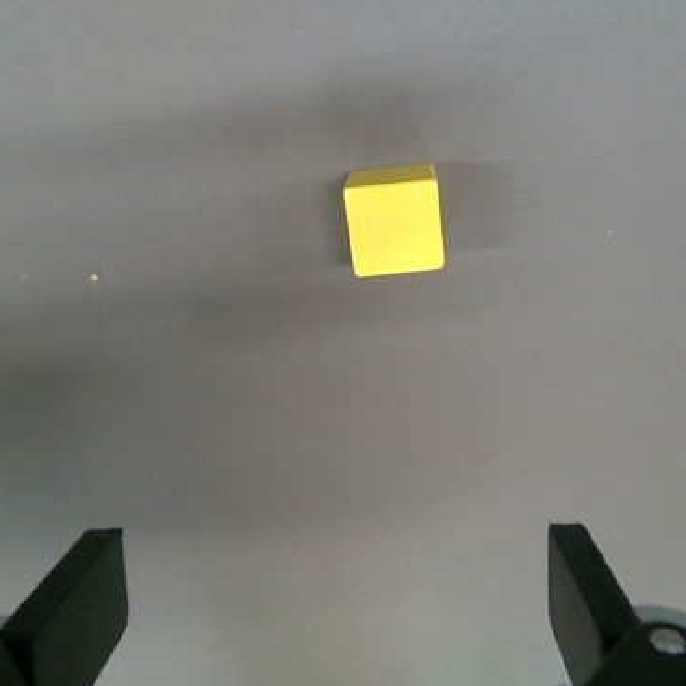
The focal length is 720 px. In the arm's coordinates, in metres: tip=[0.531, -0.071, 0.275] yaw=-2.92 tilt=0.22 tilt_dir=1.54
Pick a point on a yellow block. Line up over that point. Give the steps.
Yellow block: at (393, 223)
Spot straight below the gripper: (382, 248)
Offset right in the picture: about 0.006 m
Offset up in the picture: about 0.014 m
Picture right, in the arm's axes = (cos(yaw), sin(yaw)) = (cos(-2.92), sin(-2.92)) = (-0.976, -0.220)
Picture up, in the arm's axes = (-sin(yaw), cos(yaw)) = (0.220, -0.976)
Move = offset right * picture right + offset up * picture up = 0.006 * (-0.976, -0.220) + 0.014 * (0.220, -0.976) = (-0.003, -0.015) m
Target = tip + move = (0.531, -0.071) + (-0.003, -0.015) = (0.528, -0.086) m
Distance to move = sqrt((-0.003)^2 + (-0.015)^2) = 0.015 m
Lined up already (within 0.02 m)? 0.015 < 0.02, so yes
